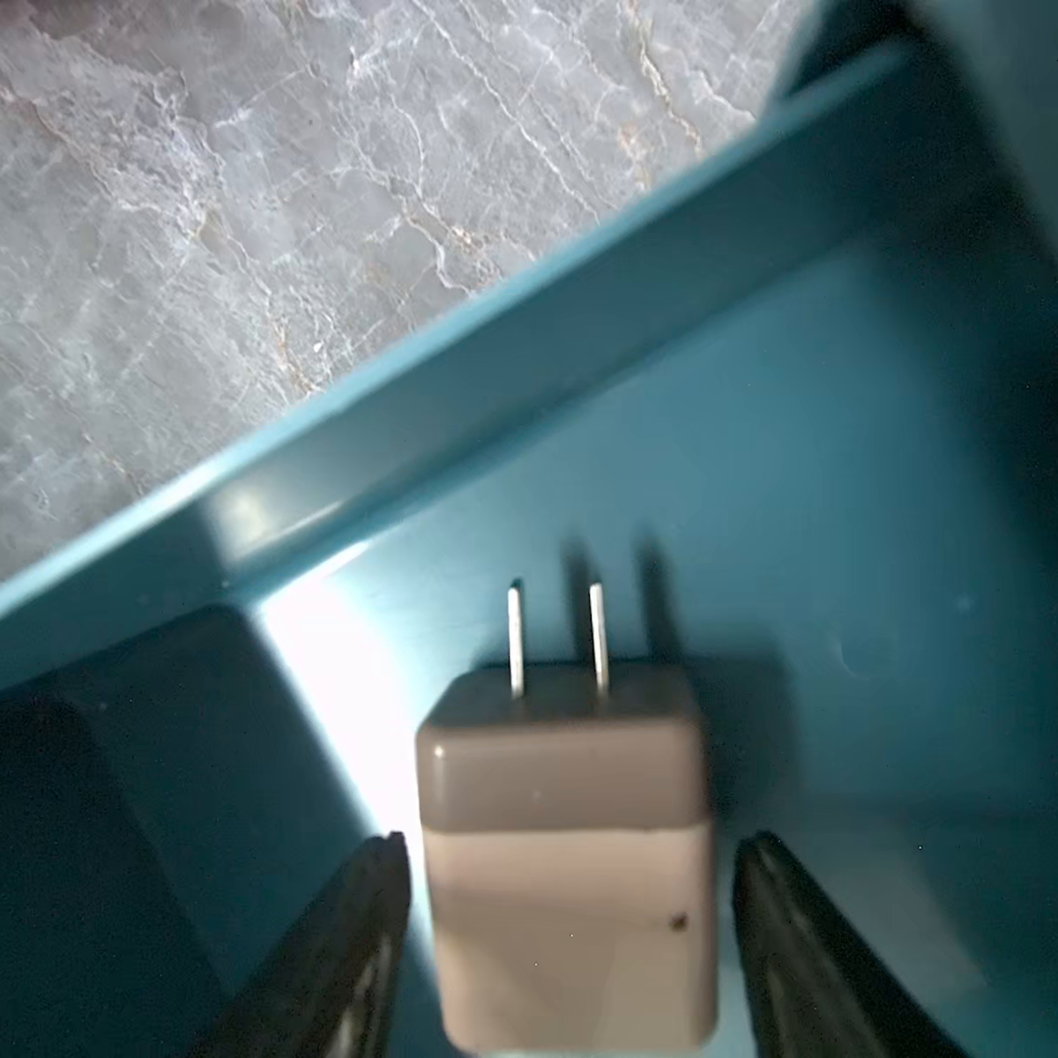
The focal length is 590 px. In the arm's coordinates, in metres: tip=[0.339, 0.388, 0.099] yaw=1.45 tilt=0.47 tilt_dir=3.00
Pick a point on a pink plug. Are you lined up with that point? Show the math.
Pink plug: pixel (566, 925)
Going straight down, the gripper lands at: (573, 862)
Gap right in the picture: about -0.001 m
Gap up in the picture: about 0.001 m
Picture right, in the arm's axes = (cos(yaw), sin(yaw)) = (cos(1.45), sin(1.45)) = (0.121, 0.993)
Picture up, in the arm's axes = (-sin(yaw), cos(yaw)) = (-0.993, 0.121)
Move = gap right * picture right + gap up * picture up = -0.001 * (0.121, 0.993) + 0.001 * (-0.993, 0.121) = (-0.001, -0.001) m
Goal = tip + move = (0.339, 0.388) + (-0.001, -0.001) = (0.338, 0.387) m
Length of the move = sqrt((-0.001)^2 + (-0.001)^2) = 0.001 m
Lined up (within 0.02 m)? 0.001 < 0.02, so yes
